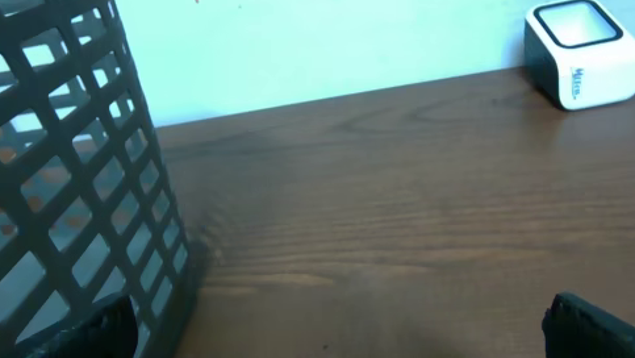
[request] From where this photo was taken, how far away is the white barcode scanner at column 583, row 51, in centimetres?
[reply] 42.9 cm
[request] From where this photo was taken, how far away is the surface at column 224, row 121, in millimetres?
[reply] 632 mm
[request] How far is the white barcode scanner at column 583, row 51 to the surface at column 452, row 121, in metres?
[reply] 0.150 m
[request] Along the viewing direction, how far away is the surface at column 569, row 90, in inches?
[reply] 17.3 in
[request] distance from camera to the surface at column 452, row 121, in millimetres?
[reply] 489 mm
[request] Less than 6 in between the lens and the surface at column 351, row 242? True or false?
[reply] False
